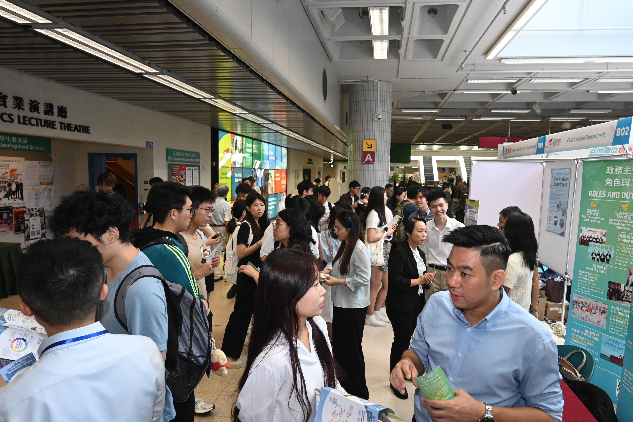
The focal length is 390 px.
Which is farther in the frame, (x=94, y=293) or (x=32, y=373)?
(x=94, y=293)

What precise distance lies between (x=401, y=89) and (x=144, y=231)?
971 cm

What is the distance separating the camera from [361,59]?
808cm

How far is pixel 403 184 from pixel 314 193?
11.0 meters

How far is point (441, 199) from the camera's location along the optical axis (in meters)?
4.59

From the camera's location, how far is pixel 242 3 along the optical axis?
11.5 ft

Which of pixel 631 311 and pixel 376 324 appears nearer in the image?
pixel 631 311

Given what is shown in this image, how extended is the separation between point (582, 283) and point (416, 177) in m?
24.7

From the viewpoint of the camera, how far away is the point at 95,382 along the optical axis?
3.73 feet

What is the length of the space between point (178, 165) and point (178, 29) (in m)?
6.13

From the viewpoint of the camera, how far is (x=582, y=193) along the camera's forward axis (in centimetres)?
398

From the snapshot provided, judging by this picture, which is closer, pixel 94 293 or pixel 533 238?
pixel 94 293

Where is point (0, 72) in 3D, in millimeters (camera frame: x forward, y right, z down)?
(4949, -3834, -1673)

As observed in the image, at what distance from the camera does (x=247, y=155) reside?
12.6 metres

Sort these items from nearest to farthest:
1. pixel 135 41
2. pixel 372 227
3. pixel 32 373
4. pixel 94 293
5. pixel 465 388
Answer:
pixel 32 373 < pixel 94 293 < pixel 465 388 < pixel 135 41 < pixel 372 227

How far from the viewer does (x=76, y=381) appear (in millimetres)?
1102

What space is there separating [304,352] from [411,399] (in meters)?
2.45

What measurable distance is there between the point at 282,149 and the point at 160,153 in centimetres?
918

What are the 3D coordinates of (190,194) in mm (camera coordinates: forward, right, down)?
(2688, -848, -107)

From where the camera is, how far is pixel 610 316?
346 cm

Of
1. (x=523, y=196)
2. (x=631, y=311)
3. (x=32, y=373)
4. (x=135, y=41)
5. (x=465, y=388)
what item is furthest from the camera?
(x=523, y=196)

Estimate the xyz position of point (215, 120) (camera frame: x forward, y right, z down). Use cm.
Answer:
(884, -223, -199)

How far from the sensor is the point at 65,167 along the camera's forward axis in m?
7.64
